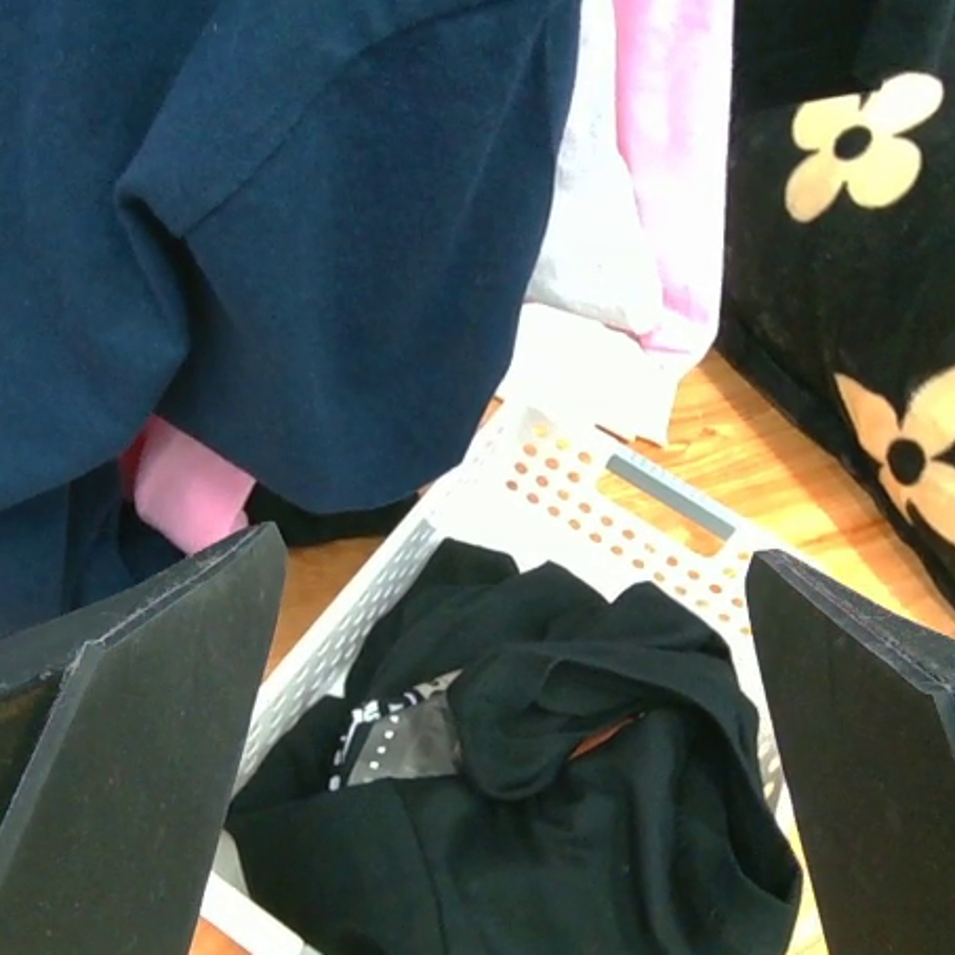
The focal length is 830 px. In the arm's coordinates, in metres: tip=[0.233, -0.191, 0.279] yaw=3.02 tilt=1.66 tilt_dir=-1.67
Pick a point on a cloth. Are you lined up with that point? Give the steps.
Cloth: pixel (569, 840)
Going straight down, the gripper lands at: (335, 896)
Offset right in the picture ≈ 0.082 m
Offset up in the picture ≈ 0.025 m
Picture right, in the arm's axes = (cos(yaw), sin(yaw)) = (cos(3.02), sin(3.02)) = (-0.993, 0.121)
Picture up, in the arm's axes = (-sin(yaw), cos(yaw)) = (-0.121, -0.993)
Move = offset right × picture right + offset up × picture up = 0.082 × (-0.993, 0.121) + 0.025 × (-0.121, -0.993) = (-0.084, -0.015) m
New position = tip + move = (0.233, -0.191) + (-0.084, -0.015) = (0.149, -0.206) m
Distance to move = √((-0.084)² + (-0.015)²) = 0.085 m
Lined up (within 0.02 m)? 0.085 ≥ 0.02, so no
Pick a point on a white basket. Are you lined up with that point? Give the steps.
White basket: pixel (526, 497)
Going straight down, the gripper lands at: (335, 896)
Offset right in the picture ≈ 0.079 m
Offset up in the picture ≈ 0.242 m
Picture right, in the arm's axes = (cos(yaw), sin(yaw)) = (cos(3.02), sin(3.02)) = (-0.993, 0.121)
Picture up, in the arm's axes = (-sin(yaw), cos(yaw)) = (-0.121, -0.993)
Move = offset right × picture right + offset up × picture up = 0.079 × (-0.993, 0.121) + 0.242 × (-0.121, -0.993) = (-0.108, -0.231) m
New position = tip + move = (0.233, -0.191) + (-0.108, -0.231) = (0.125, -0.422) m
Distance to move = √((-0.108)² + (-0.231)²) = 0.255 m
Lined up (within 0.02 m)? 0.255 ≥ 0.02, so no
